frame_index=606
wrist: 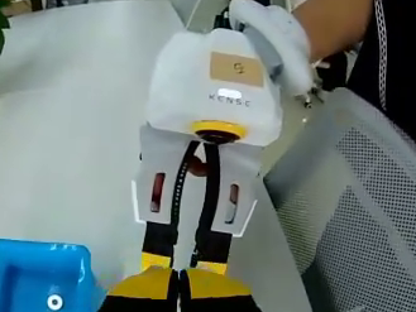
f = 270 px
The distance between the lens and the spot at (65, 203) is 29 cm.
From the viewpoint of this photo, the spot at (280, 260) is 27 cm away.
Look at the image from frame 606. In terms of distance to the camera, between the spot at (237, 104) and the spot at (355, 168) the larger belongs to the spot at (355, 168).
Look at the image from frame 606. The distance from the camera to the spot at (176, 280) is 11 cm.
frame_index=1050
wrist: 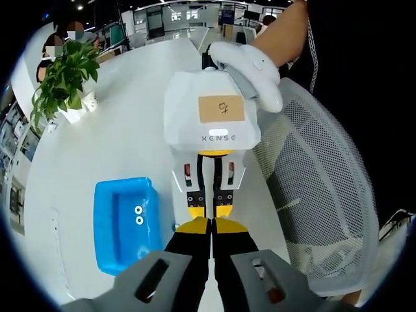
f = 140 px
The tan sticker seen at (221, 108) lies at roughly 7 cm from the camera.
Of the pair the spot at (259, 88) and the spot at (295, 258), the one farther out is the spot at (295, 258).
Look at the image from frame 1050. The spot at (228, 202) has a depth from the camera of 16 cm.
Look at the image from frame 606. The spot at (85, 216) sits 28 cm from the camera.
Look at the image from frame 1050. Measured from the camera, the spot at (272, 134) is 28 cm away.
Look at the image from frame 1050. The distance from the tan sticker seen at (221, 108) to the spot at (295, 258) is 31 cm.
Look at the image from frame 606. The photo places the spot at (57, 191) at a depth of 30 cm.
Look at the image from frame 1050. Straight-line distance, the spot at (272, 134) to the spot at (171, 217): 27 cm.
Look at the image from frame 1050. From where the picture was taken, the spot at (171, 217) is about 22 cm away.
